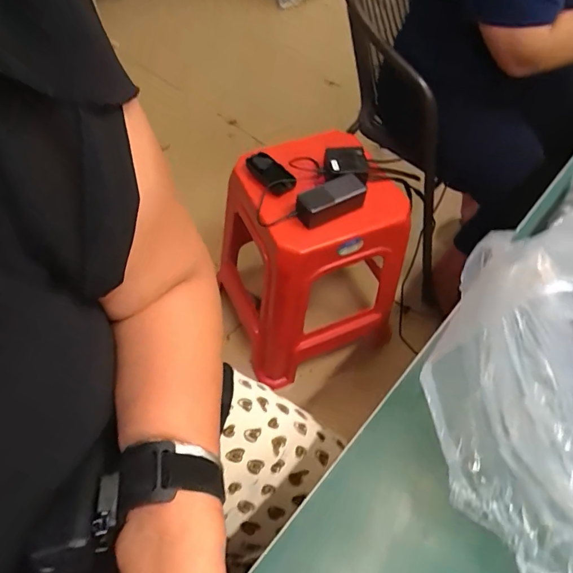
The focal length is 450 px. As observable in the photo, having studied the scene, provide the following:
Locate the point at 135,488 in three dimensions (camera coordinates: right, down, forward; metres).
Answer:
(-0.083, 0.111, 0.247)

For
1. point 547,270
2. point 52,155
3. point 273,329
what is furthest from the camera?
point 273,329

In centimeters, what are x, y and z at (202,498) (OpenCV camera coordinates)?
(-4.8, 12.1, 25.6)

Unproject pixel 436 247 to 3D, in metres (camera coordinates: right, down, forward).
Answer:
(0.495, -0.128, 1.486)

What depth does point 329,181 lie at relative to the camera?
2.831 ft

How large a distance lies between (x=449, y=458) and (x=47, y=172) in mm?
290

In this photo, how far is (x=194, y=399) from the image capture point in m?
0.293

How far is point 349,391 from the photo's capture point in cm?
120.6

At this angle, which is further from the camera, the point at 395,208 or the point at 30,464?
the point at 395,208

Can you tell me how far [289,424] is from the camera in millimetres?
531

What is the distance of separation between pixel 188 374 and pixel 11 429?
0.106m

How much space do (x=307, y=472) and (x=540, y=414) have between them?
0.280 m

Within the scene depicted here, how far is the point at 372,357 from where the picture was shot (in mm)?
1201

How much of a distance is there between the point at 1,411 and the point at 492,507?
1.023ft

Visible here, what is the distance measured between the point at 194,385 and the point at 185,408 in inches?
0.65

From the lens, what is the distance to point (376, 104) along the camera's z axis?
1.118 metres

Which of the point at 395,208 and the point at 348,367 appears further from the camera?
the point at 348,367

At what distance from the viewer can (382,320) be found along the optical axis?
1180mm

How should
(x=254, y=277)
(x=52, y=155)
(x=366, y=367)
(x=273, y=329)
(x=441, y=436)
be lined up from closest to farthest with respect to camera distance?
(x=52, y=155) → (x=441, y=436) → (x=273, y=329) → (x=366, y=367) → (x=254, y=277)

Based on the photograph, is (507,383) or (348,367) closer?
(507,383)

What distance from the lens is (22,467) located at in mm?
269

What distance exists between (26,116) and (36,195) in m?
0.038

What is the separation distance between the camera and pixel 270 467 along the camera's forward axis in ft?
1.623
